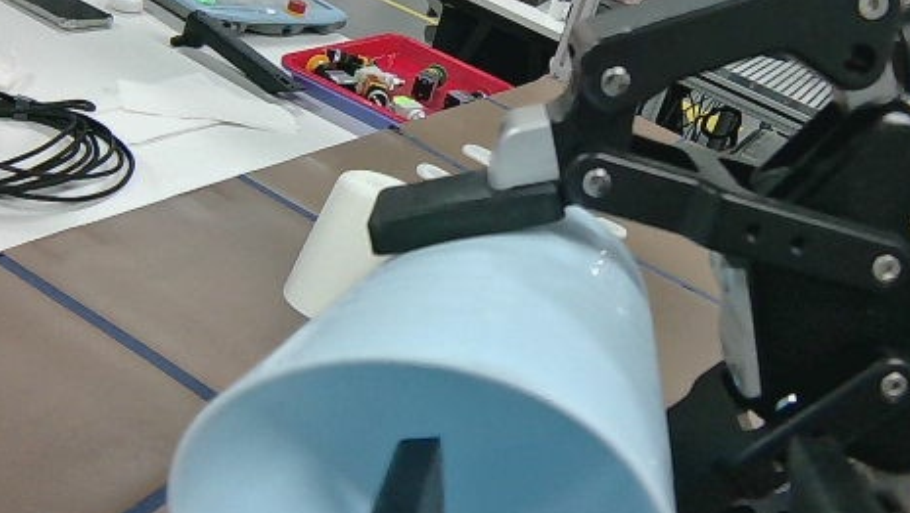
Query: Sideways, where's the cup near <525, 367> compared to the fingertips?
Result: Left 0.7 in.
